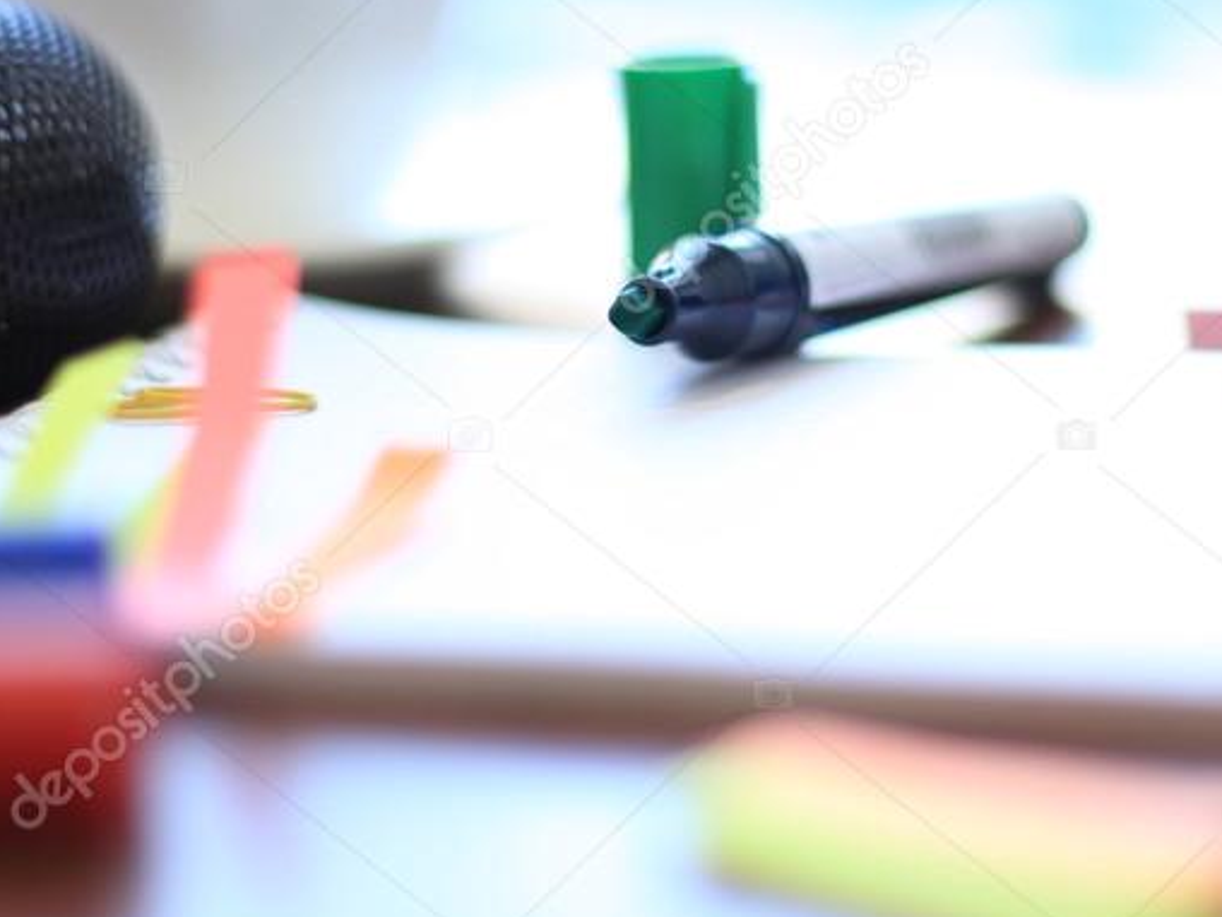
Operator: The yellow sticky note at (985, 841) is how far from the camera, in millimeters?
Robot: 392 millimeters.
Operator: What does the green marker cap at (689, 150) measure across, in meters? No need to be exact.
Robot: 0.02 meters.
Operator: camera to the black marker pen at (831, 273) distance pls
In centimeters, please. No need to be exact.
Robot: 55 centimeters.
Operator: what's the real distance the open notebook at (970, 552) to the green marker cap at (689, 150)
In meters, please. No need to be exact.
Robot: 0.18 meters.
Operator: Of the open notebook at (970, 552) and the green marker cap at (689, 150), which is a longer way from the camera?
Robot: The green marker cap.
